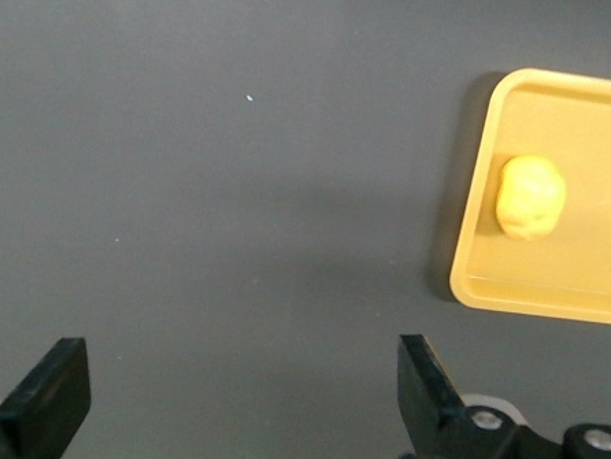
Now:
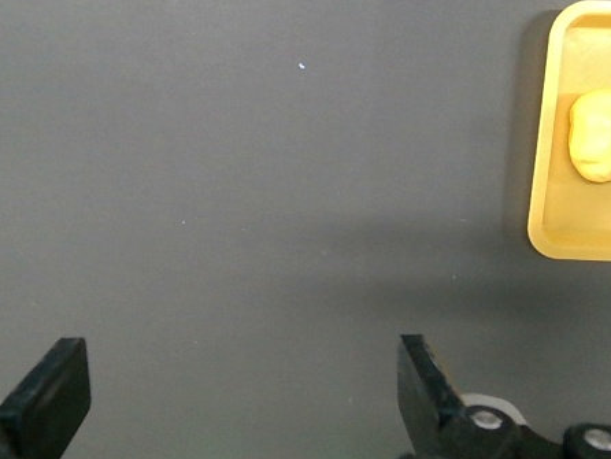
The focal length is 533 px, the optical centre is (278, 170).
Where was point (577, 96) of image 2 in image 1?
[510, 157]
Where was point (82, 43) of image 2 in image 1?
[25, 49]
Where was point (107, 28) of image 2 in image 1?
[53, 36]
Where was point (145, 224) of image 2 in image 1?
[78, 237]
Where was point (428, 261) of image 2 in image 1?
[354, 297]
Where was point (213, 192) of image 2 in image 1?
[149, 212]
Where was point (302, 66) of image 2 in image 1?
[249, 98]
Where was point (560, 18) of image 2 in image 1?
[504, 82]
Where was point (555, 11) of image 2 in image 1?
[499, 73]
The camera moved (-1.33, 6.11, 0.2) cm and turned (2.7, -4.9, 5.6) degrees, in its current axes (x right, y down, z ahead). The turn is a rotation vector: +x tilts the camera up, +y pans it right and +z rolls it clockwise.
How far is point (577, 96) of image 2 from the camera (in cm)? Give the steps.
Same point in image 1: (510, 157)
Lens distortion: small
Corrected for the turn = (510, 157) rotated by (-2.7, 4.9, -5.6) degrees = (565, 156)
Parallax in y = 156 − 96 = 60 px
Pixels from centre = 156 − 170 = -14 px
Depth = (focal length × move down − pixels from centre × move ahead) / parallax = (533 × 6.11 − (-14) × 0.2) / 60 = (3256.63 − (-2.8)) / 60 = 3259.43 / 60 = 54.3 cm
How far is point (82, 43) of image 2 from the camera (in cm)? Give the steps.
Same point in image 1: (25, 49)
Lens distortion: small
Corrected for the turn = (25, 49) rotated by (-2.7, 4.9, -5.6) degrees = (72, 101)
Parallax in y = 101 − 43 = 58 px
Pixels from centre = 101 − 170 = -69 px
Depth = (focal length × move down − pixels from centre × move ahead) / parallax = (533 × 6.11 − (-69) × 0.2) / 58 = (3256.63 − (-13.8)) / 58 = 3270.43 / 58 = 56.4 cm
